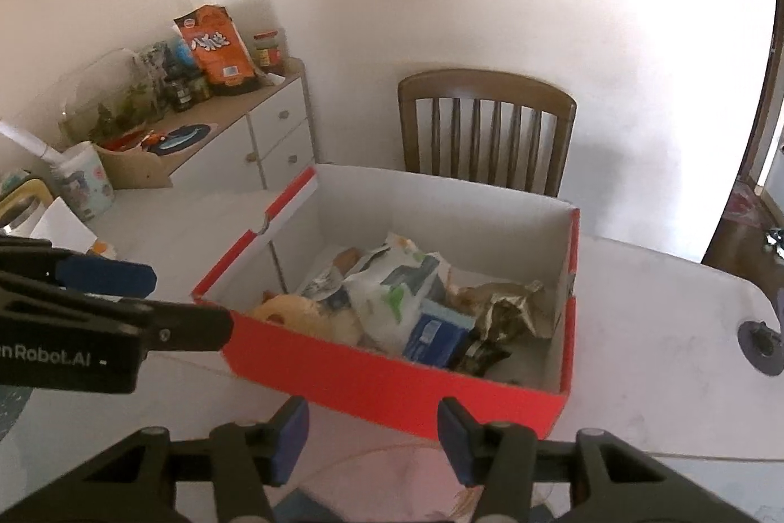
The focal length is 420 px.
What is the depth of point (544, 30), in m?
0.790
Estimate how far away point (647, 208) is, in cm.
102.7
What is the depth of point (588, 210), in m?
1.113
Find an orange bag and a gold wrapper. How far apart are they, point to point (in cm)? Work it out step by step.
Orange bag: at (215, 44), depth: about 82.9 cm
Gold wrapper: at (504, 310), depth: about 35.2 cm
Gap in the image plane: about 81.5 cm
Depth gap = 82.9 - 35.2 = 47.7 cm
Total distance = sqrt(gap in the image plane^2 + depth gap^2) = sqrt(81.5^2 + 47.7^2) = 94.4 cm
